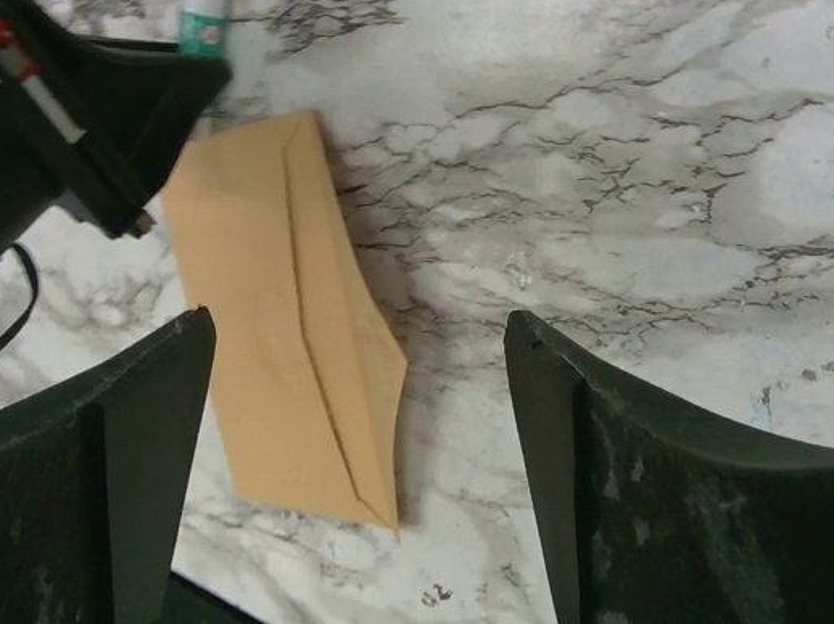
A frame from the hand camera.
**Question:** Would the gripper still be short of the kraft-brown paper envelope after advancing 50 mm in the direction it points? Return a boolean.
**Answer:** True

**Question:** Which side of the fingers is the kraft-brown paper envelope on, and how far over, in mm? Answer in a sentence.
**Answer:** Laterally, the kraft-brown paper envelope lies away from the gripper tips by 31 mm left.

